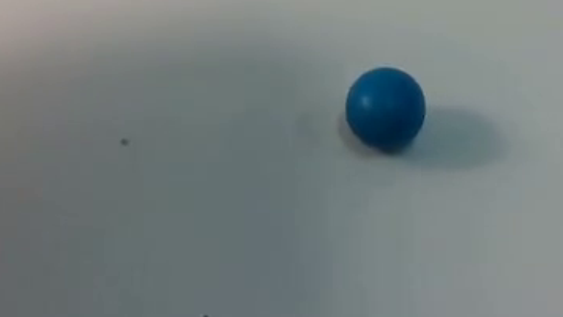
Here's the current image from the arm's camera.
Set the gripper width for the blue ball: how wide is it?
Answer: 4.3 cm
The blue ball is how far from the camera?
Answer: 50.0 cm
